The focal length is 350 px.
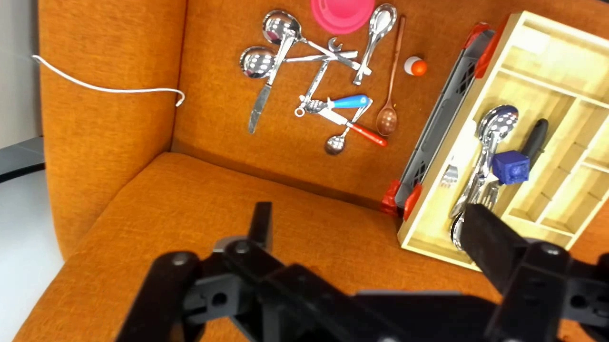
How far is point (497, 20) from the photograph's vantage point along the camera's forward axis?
2.257 feet

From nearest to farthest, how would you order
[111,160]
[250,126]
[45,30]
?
[45,30], [111,160], [250,126]

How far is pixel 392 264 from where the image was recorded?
2.253 feet

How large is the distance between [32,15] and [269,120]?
0.476 m

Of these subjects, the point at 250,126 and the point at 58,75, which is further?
the point at 250,126

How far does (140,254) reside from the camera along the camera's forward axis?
1.919 ft

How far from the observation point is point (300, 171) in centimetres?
82.4

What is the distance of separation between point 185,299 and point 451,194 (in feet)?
2.210

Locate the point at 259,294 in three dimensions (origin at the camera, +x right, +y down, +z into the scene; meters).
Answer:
(-0.013, 0.034, 0.097)

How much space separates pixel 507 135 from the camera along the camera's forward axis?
638mm

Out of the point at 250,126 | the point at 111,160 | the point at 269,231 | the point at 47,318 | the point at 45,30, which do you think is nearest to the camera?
the point at 269,231

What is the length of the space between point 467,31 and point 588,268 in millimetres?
700

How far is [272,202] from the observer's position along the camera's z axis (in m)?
0.742

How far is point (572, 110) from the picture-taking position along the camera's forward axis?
0.587 meters

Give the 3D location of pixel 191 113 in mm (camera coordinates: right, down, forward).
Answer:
(-255, -134, 787)

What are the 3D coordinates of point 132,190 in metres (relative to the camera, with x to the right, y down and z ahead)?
(-0.338, 0.035, 0.685)

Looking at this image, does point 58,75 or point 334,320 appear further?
point 58,75

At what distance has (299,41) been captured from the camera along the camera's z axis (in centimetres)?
70.1

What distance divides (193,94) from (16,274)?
0.548 metres

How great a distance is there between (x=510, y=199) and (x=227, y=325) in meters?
0.549

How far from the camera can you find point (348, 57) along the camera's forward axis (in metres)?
0.708

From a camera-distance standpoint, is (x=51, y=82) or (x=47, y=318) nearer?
(x=47, y=318)

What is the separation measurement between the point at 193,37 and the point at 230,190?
1.072ft
